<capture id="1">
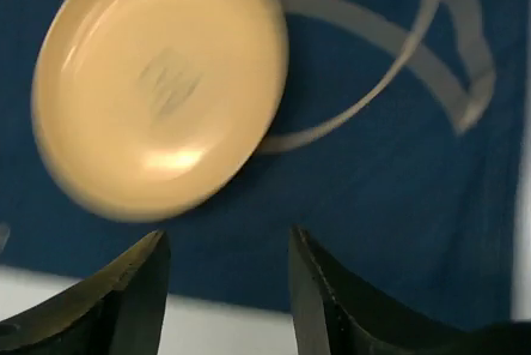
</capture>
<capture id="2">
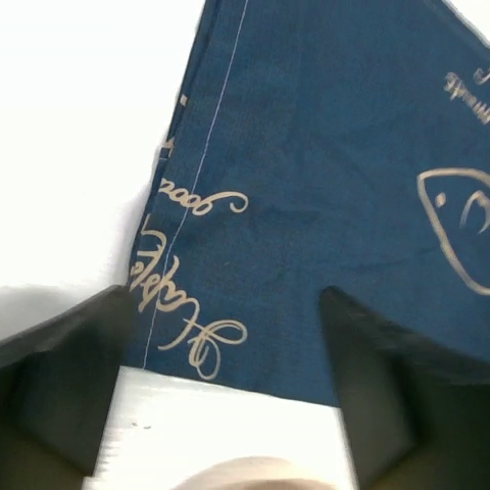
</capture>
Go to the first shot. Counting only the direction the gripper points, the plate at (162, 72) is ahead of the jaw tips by 209 millimeters.
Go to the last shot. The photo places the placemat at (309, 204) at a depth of 251 millimeters.
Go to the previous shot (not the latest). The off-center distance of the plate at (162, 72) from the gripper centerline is 56 millimeters left.
